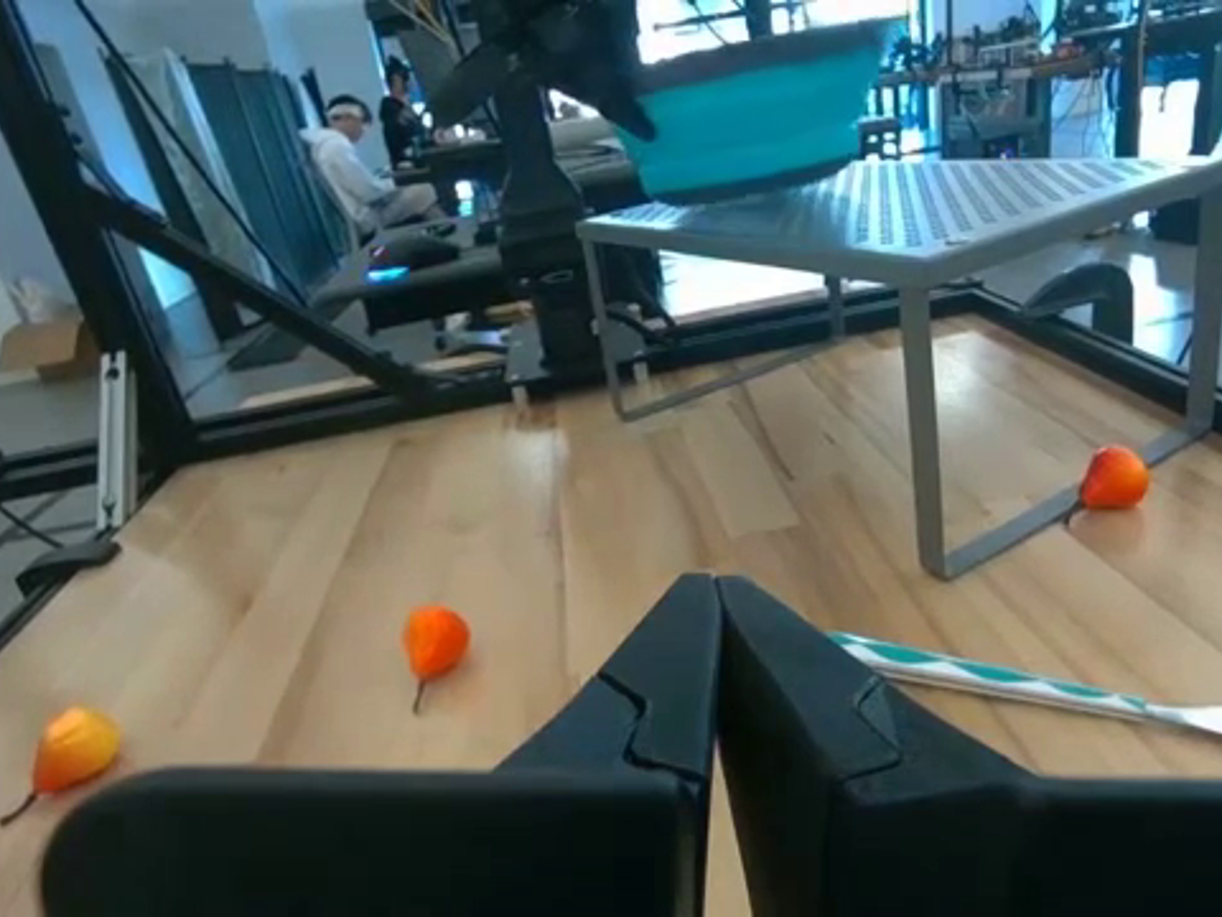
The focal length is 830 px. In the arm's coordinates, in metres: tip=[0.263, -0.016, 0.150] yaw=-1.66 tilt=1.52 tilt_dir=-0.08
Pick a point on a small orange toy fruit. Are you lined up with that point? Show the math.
Small orange toy fruit: at (80, 742)
Where the gripper would land if lowered vertically: below the image
Offset right in the image ≈ -0.283 m
Offset up in the image ≈ 0.183 m
Image right, in the arm's axes = (cos(yaw), sin(yaw)) = (cos(-1.66), sin(-1.66)) = (-0.089, -0.996)
Image up, in the arm's axes = (-sin(yaw), cos(yaw)) = (0.996, -0.089)
Move = offset right × image right + offset up × image up = -0.283 × (-0.089, -0.996) + 0.183 × (0.996, -0.089) = (0.207, 0.266) m
Goal = tip + move = (0.263, -0.016) + (0.207, 0.266) = (0.470, 0.250) m
Length of the move = √(0.207² + 0.266²) = 0.337 m
Lined up (within 0.02 m)? 0.337 ≥ 0.02, so no
